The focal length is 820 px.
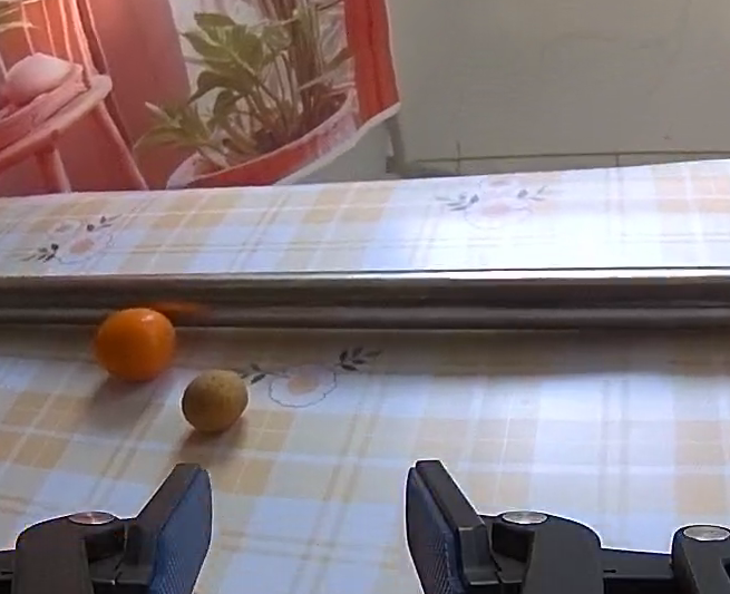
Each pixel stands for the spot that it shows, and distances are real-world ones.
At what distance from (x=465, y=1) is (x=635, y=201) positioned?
1.010m

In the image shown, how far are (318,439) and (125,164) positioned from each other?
752 millimetres

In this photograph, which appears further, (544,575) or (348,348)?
(348,348)

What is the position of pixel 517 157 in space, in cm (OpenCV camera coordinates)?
(28.4, -25.6, 151.5)

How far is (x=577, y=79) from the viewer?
55.36 inches

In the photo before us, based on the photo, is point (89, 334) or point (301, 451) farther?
point (89, 334)

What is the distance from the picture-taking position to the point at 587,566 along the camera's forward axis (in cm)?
8.8

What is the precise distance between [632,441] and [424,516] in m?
0.213

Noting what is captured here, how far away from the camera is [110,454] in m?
0.361

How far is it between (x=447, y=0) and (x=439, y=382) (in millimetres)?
1146

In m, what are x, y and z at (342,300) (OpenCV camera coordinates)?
(-0.010, 0.002, 0.390)

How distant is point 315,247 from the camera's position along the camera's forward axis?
474mm

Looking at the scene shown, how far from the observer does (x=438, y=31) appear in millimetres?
1401

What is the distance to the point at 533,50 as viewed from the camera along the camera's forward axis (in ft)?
4.558

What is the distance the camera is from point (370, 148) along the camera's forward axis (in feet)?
4.397

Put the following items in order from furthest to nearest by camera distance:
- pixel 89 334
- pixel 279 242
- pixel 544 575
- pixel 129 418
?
1. pixel 279 242
2. pixel 89 334
3. pixel 129 418
4. pixel 544 575

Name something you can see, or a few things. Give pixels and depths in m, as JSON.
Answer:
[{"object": "small orange mandarin", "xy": [134, 342], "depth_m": 0.387}, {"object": "small brown round fruit", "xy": [216, 400], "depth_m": 0.352}, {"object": "long metal pole", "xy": [346, 292], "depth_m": 0.389}]

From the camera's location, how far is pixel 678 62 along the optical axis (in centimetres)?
134.8
